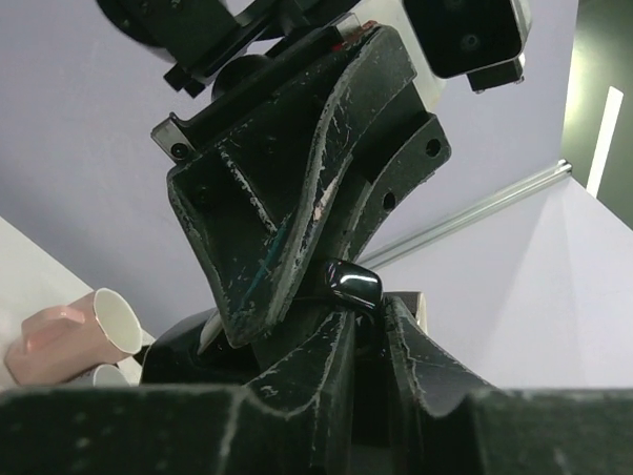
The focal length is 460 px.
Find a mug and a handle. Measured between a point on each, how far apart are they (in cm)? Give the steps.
Mug: pixel (83, 333), depth ≈ 46.5 cm
Handle: pixel (56, 319), depth ≈ 44.0 cm
Offset in the image plane ≈ 2.1 cm
Depth offset = 46.5 − 44.0 = 2.5 cm
Distance = √(offset in the image plane² + depth offset²) = √(2.1² + 2.5²) = 3.3 cm
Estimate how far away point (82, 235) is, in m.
0.698
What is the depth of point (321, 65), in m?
0.164
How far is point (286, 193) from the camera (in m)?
0.149
